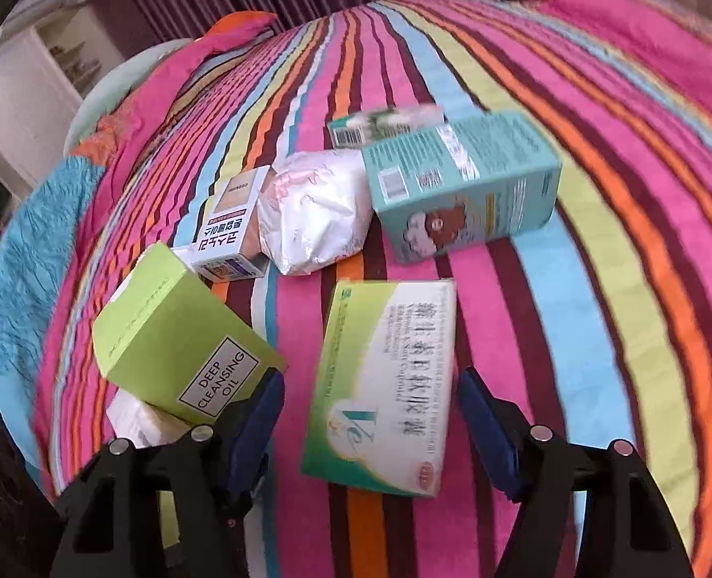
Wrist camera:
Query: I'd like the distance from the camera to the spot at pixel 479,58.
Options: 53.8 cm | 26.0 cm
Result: 26.0 cm
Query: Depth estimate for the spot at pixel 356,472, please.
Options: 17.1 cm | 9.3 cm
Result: 9.3 cm
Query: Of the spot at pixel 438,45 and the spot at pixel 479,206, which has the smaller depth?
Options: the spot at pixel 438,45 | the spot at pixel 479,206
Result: the spot at pixel 479,206
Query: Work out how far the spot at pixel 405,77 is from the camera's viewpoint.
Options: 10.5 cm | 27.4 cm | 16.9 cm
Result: 27.4 cm
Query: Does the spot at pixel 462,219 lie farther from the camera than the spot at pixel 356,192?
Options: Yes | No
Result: No
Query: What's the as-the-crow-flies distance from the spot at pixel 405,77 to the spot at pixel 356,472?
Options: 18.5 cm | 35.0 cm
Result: 35.0 cm
